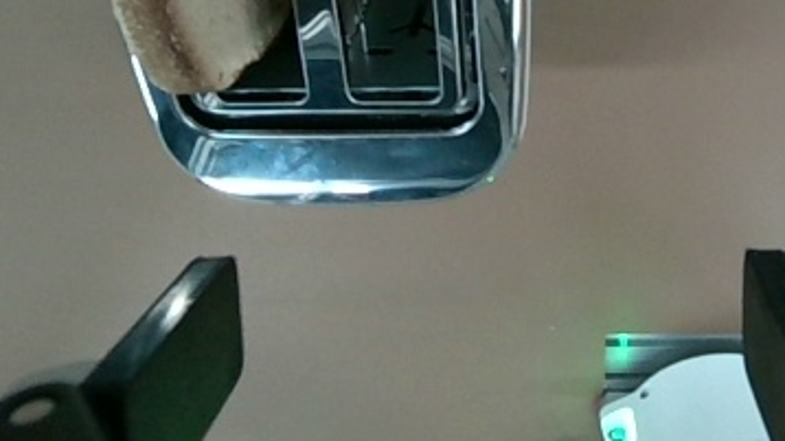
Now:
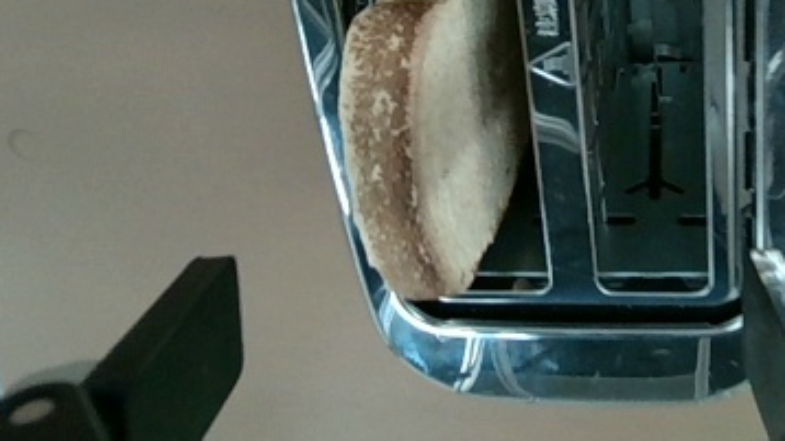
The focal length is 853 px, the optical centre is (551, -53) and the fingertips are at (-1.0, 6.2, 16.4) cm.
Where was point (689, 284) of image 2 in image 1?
[426, 95]
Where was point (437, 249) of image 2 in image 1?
[190, 41]
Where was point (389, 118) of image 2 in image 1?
out of view
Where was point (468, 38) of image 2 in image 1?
out of view
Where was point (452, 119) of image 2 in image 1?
out of view
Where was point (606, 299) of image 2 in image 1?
[357, 109]
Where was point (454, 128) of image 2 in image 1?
out of view
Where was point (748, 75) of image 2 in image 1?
out of view
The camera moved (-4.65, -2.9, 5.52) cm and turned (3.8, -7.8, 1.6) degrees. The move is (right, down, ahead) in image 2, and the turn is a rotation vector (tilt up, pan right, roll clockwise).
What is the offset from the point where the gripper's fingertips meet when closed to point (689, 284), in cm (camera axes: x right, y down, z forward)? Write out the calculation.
Same point in image 1: (426, 95)
Lens distortion: small
Without the rotation = (426, 95) rotated by (-3.8, 7.8, -1.6) degrees = (547, 154)
Disparity in x = 547 − 689 = -142 px
Pixels from centre = 547 − 551 = -4 px
Depth = (focal length × move right − pixels from centre × move ahead) ÷ disparity = (853 × (-4.65) − (-4) × 5.52) ÷ (-142) = (-3966.45 − (-22.08)) ÷ (-142) = -3944.37 ÷ (-142) = 27.8 cm
Right of the camera = (x − centre x) × depth ÷ focal length = (689 − 551) × 27.8 ÷ 853 = 4.5 cm
Down from the camera = (y − centre y) × depth ÷ focal length = (284 − (-53)) × 27.8 ÷ 853 = 11.0 cm
From the fingertips = (right, down, depth) − fingertips = (4.5, 11.0, 27.8) − (-1.0, 6.2, 16.4) = (5.5, 4.8, 11.4) cm
Between the fingers? no
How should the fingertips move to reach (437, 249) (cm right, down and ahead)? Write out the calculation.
Same point in image 1: (190, 41)
Lens distortion: small
Without the rotation = (190, 41) rotated by (-3.8, 7.8, -1.6) degrees = (321, 101)
Disparity in y = 101 − 249 = -148 px
Pixels from centre = 101 − (-53) = 154 px
Depth = (focal length × move down − pixels from centre × move ahead) ÷ disparity = (853 × (-2.9) − 154 × 5.52) ÷ (-148) = (-2473.7 − 850.08) ÷ (-148) = -3323.78 ÷ (-148) = 22.5 cm
Right of the camera = (x − centre x) × depth ÷ focal length = (437 − 551) × 22.5 ÷ 853 = -3.0 cm
Down from the camera = (y − centre y) × depth ÷ focal length = (249 − (-53)) × 22.5 ÷ 853 = 8.0 cm
From the fingertips = (right, down, depth) − fingertips = (-3.0, 8.0, 22.5) − (-1.0, 6.2, 16.4) = (-2.0, 1.8, 6.1) cm
Between the fingers? no
